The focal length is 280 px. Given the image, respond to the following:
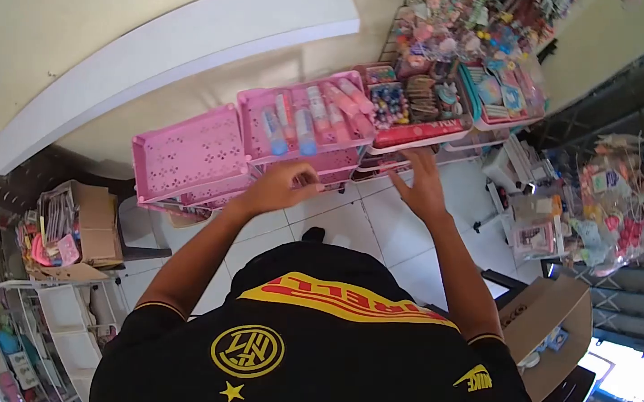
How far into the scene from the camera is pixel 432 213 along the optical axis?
0.493 metres

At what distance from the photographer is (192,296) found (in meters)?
0.372

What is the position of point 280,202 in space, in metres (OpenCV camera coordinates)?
(-0.070, 0.002, 0.473)

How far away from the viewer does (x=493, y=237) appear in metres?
1.392

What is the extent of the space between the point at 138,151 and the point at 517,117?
1.211 meters

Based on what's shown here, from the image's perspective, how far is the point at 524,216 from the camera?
2.826ft

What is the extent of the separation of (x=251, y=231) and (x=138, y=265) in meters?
0.800

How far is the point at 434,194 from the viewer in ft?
1.637

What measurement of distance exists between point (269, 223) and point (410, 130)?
855mm

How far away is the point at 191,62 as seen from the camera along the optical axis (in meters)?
0.409

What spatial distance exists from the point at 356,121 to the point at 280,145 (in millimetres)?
176

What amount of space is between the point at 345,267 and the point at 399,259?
76.7 cm

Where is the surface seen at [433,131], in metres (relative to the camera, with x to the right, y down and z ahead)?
(0.351, -0.209, 0.796)

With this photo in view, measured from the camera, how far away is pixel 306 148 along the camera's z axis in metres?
0.584

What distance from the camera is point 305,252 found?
70.0 cm

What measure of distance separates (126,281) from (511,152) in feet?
7.537

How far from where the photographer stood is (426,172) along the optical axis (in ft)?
1.651

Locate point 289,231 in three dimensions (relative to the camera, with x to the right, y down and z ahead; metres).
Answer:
(-0.160, 0.156, 1.385)
